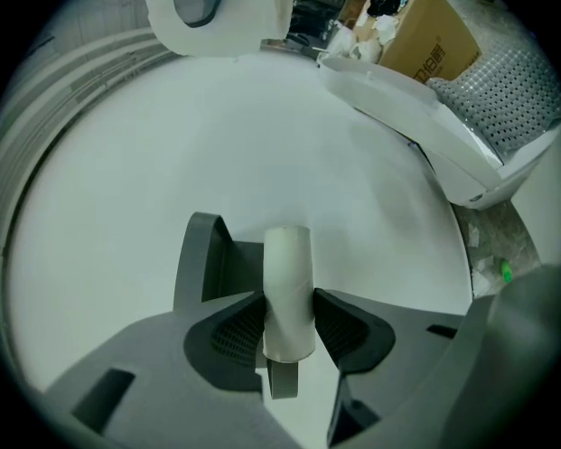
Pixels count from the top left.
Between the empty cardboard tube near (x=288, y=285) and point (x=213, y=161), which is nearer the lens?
The empty cardboard tube near (x=288, y=285) sits closer.
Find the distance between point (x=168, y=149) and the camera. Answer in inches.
About 8.0 inches from the camera.
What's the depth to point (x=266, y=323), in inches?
4.1 inches, roughly.
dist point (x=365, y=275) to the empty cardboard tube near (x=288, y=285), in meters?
It's about 0.165 meters.
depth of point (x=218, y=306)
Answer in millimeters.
76 millimeters, roughly.
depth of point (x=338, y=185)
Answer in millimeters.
244 millimeters from the camera.
